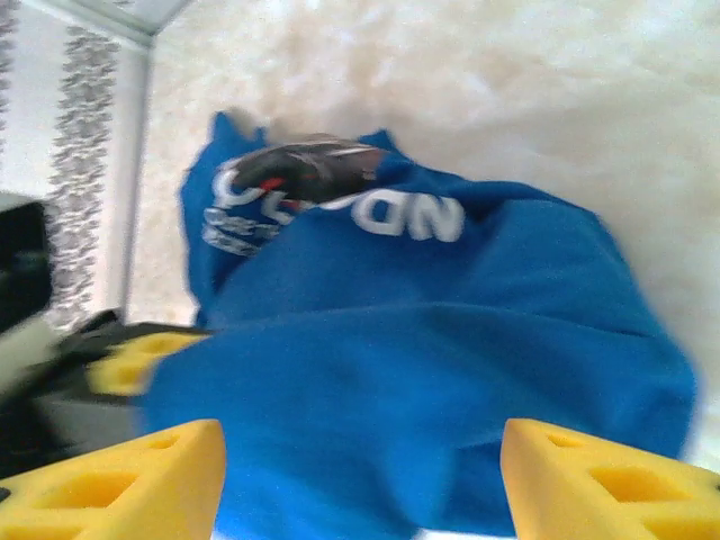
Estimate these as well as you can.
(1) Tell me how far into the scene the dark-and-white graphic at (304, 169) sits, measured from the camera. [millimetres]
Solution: 293 mm
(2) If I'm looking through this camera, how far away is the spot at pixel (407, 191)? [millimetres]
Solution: 257 mm
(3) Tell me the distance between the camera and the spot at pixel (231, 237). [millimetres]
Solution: 322 mm
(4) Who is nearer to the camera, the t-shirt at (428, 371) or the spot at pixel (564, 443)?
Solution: The spot at pixel (564, 443)
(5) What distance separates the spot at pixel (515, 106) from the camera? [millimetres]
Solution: 261 mm
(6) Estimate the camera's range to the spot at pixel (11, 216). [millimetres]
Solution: 145 mm
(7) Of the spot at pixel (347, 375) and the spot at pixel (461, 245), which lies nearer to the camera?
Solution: The spot at pixel (347, 375)
